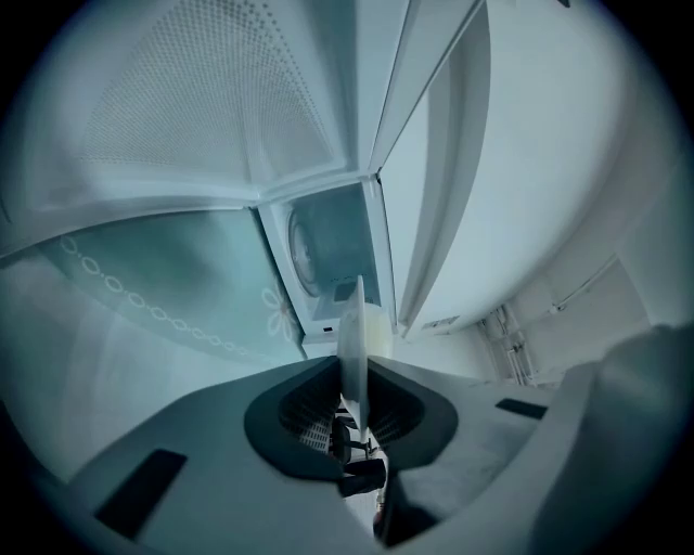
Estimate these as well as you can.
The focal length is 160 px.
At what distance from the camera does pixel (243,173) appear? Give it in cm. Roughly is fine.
The camera's distance to pixel (243,173) comes out to 15 cm.
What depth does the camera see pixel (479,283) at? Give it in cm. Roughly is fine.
Pixel (479,283) sits 124 cm from the camera.
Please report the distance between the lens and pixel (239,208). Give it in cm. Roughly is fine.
Relative to the camera, pixel (239,208) sits at a depth of 25 cm.
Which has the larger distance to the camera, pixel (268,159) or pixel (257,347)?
Of pixel (268,159) and pixel (257,347), the one farther from the camera is pixel (257,347).
